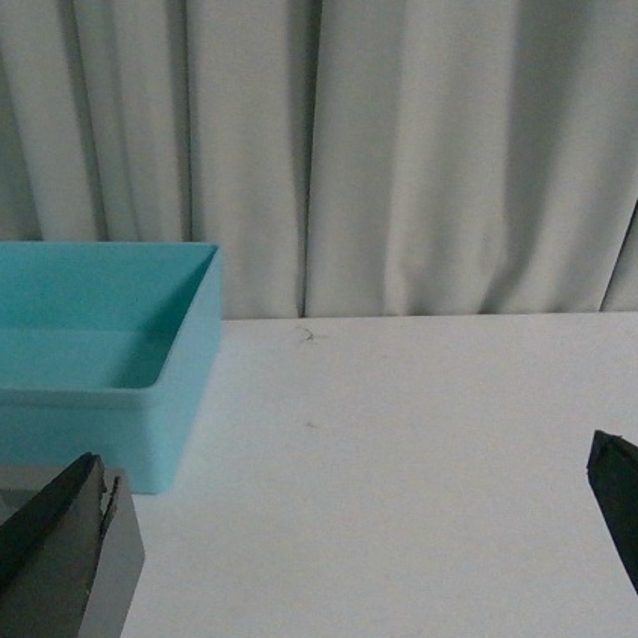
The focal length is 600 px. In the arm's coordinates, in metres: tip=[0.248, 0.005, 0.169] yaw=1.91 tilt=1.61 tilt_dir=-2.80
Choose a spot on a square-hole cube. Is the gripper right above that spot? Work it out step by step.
Square-hole cube: at (117, 573)
Going straight down, the gripper lands: below the image
Gap right in the image ≈ -0.107 m
Gap up in the image ≈ 0.163 m
Image right, in the arm's axes = (cos(yaw), sin(yaw)) = (cos(1.91), sin(1.91)) = (-0.333, 0.943)
Image up, in the arm's axes = (-sin(yaw), cos(yaw)) = (-0.943, -0.333)
Move = gap right × image right + gap up × image up = -0.107 × (-0.333, 0.943) + 0.163 × (-0.943, -0.333) = (-0.118, -0.155) m
Goal = tip + move = (0.248, 0.005) + (-0.118, -0.155) = (0.130, -0.150) m
Length of the move = √((-0.118)² + (-0.155)²) = 0.195 m
Lined up (within 0.02 m)? 0.195 ≥ 0.02, so no
